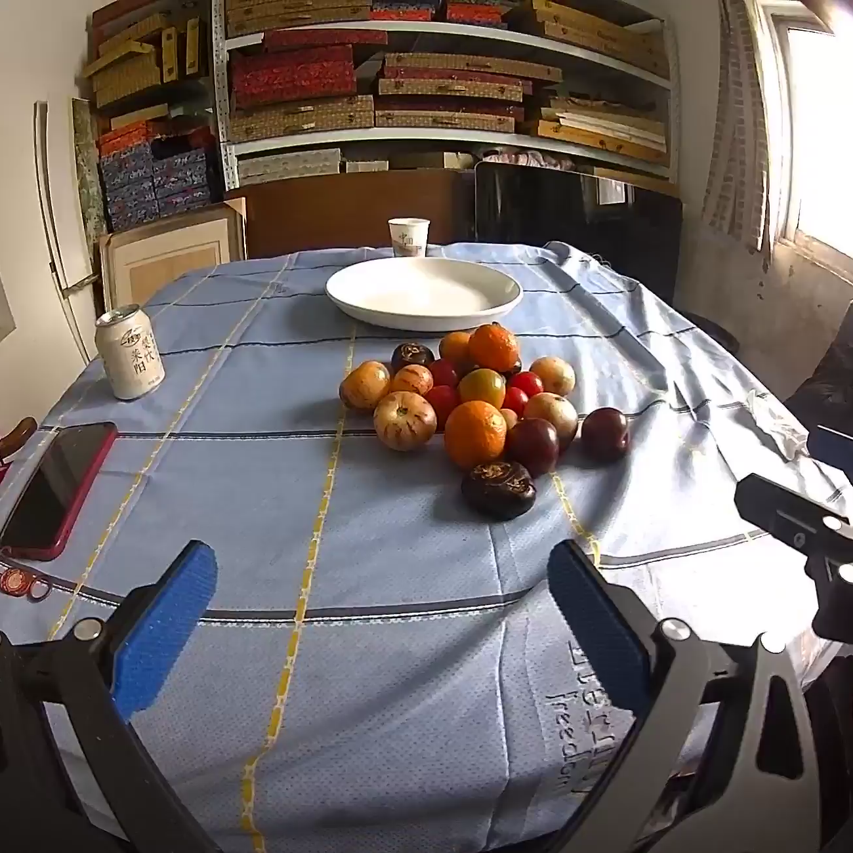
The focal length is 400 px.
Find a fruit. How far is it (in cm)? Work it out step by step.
Location: (479, 407)
Opposite edges: (444, 444), (506, 422)
Size in the image = sqrt((506 - 444)^2 + (444 - 422)^2) = 66 px
Real size ≈ 4.4 cm
Distance from the camera = focal length * real size / size in the image = 400 * 4.4 / 66 = 26.7 cm
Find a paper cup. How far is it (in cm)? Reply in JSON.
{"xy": [409, 237], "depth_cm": 64.9}
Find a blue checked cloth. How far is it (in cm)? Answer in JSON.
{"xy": [270, 512], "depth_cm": 25.5}
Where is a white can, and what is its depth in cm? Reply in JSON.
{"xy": [130, 355], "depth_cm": 35.0}
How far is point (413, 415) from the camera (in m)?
0.29
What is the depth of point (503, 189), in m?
1.23
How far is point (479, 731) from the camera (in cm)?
12.9
